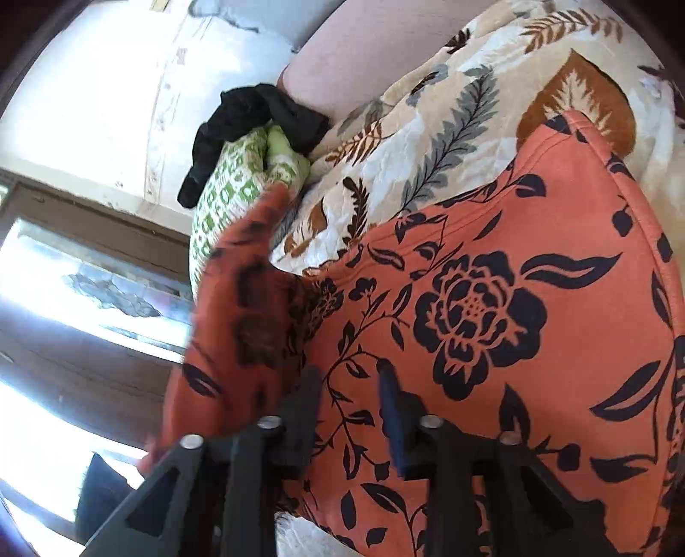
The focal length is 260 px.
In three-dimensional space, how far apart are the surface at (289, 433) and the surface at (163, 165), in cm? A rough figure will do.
120
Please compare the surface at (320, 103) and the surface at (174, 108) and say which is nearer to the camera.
surface at (320, 103)
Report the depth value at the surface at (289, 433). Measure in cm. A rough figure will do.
8
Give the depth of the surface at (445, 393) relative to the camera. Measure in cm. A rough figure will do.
12
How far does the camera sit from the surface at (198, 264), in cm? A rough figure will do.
56
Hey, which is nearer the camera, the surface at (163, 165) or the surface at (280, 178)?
surface at (280, 178)
